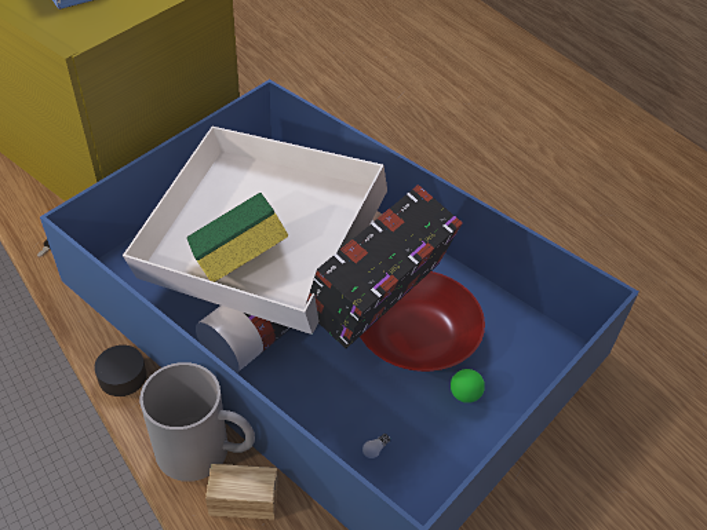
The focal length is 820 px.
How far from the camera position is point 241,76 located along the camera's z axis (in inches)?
55.52

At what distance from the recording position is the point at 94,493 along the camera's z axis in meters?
1.579

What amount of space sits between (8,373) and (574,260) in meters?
1.305

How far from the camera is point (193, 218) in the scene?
3.443 ft

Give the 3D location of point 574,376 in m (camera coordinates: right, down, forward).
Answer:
(0.245, 0.124, 0.917)

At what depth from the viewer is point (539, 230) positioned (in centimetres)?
118.3

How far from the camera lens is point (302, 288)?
961 millimetres

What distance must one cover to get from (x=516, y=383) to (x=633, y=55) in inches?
25.96

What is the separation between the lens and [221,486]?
844mm

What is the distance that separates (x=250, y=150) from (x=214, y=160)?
0.055 meters

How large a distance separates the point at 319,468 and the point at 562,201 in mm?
610

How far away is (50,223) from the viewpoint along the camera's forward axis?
38.73 inches

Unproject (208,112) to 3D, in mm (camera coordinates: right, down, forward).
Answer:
(-207, -219, 1165)

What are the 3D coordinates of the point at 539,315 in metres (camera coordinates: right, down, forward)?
(0.242, 0.067, 1.072)

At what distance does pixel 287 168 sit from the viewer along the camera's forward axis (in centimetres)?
107.8

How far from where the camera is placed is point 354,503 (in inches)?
31.90

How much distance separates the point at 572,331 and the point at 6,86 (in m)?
0.817
